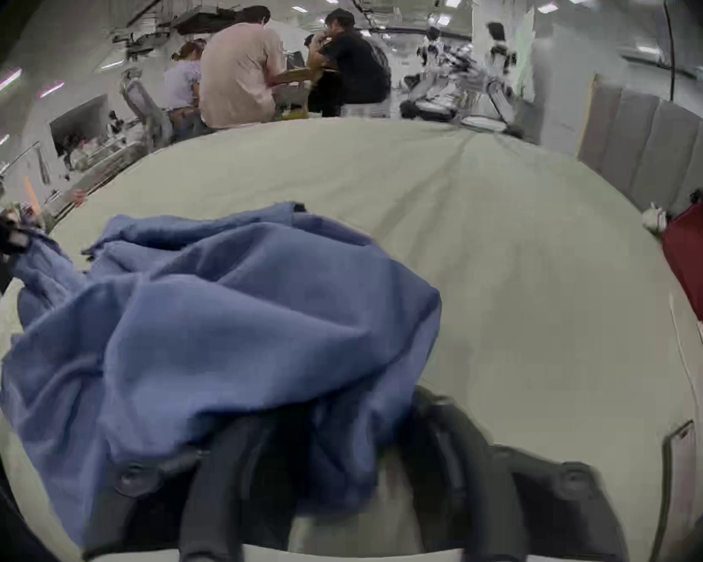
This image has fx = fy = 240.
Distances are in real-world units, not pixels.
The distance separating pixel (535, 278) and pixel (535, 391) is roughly 10.7 centimetres.
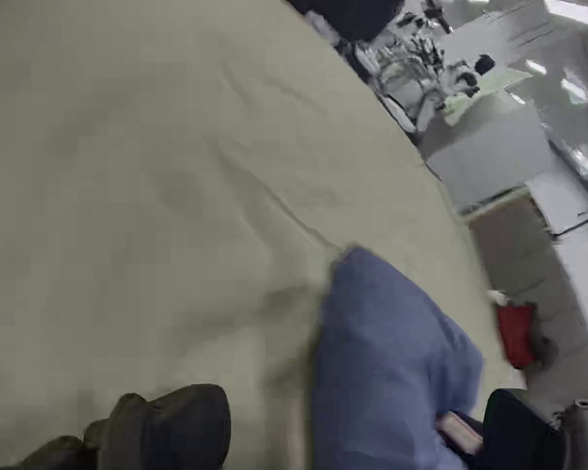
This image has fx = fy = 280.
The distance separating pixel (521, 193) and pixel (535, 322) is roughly 65.9 centimetres.
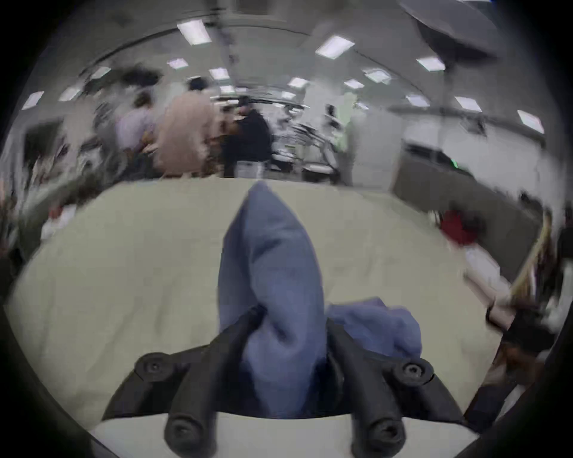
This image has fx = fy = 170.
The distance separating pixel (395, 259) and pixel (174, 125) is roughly 147.4 centimetres.
